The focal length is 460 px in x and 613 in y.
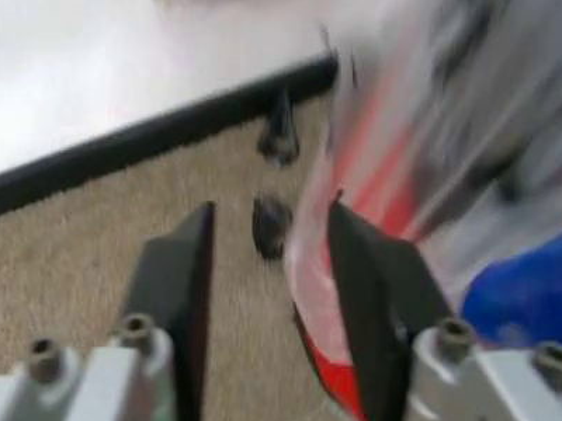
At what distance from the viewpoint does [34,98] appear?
1.482 ft

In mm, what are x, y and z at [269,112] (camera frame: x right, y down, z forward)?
(-16, -96, 608)

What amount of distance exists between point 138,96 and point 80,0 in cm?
11.4

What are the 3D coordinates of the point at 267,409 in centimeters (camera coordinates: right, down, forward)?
(-1.4, 15.4, 46.8)

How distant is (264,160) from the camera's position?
58.9 cm

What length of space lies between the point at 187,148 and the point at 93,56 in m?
0.163

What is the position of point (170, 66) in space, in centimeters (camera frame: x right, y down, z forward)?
(-12.1, -11.9, 49.8)

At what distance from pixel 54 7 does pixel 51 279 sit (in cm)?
23.4

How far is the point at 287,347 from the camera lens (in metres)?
0.495

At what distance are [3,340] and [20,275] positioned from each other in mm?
60

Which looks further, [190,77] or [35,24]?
[190,77]

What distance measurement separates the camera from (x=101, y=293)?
0.504m

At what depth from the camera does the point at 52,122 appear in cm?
48.1

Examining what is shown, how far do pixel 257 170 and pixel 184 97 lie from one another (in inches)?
4.50

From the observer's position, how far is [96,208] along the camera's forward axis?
547mm

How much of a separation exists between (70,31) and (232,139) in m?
0.229

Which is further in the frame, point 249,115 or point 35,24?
point 249,115

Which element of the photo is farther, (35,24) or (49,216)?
(49,216)

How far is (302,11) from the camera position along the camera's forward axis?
52.6 centimetres

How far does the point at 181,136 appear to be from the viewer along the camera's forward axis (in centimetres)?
57.5

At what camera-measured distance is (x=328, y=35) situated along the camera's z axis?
0.569m
